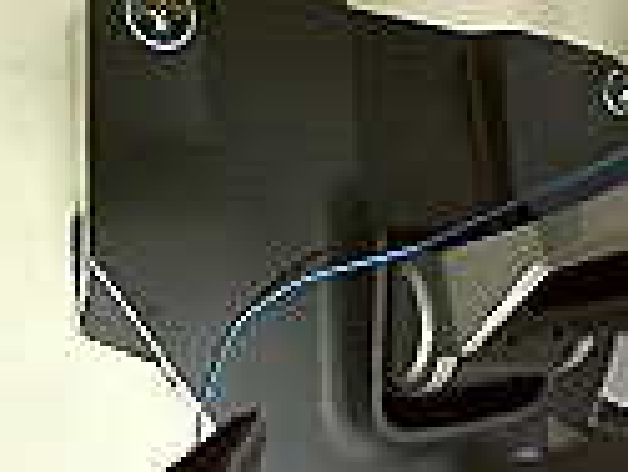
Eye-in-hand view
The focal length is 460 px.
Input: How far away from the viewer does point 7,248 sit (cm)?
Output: 59.8 cm
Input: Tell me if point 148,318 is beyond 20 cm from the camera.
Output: Yes
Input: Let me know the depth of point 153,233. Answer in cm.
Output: 36.3 cm
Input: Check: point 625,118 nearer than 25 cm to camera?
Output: No
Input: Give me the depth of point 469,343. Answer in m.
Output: 0.321 m
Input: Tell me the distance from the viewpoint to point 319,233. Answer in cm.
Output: 39.7 cm
